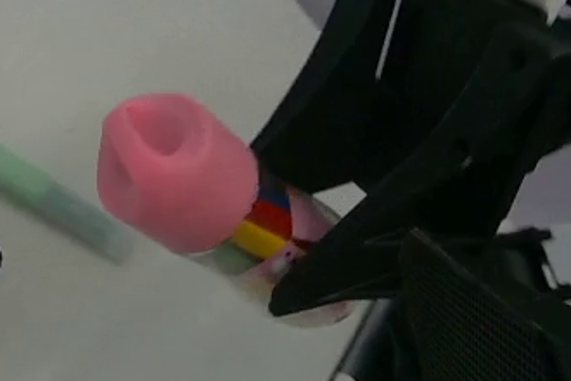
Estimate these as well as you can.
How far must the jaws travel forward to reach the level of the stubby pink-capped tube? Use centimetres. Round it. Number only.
4
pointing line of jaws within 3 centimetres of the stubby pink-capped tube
Yep.
